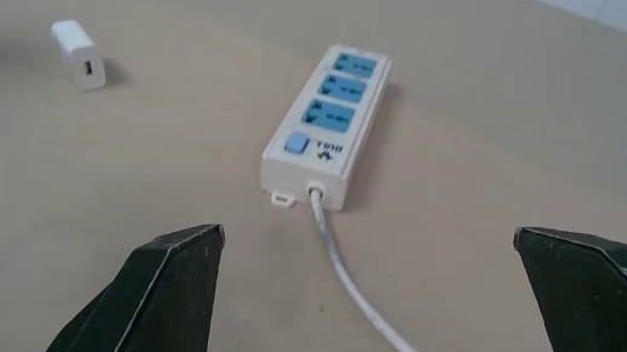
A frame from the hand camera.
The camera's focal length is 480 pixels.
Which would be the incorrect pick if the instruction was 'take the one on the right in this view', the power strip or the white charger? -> The white charger
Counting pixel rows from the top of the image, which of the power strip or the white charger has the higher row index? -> The power strip
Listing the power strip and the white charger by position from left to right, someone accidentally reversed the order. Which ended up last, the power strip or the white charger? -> The white charger
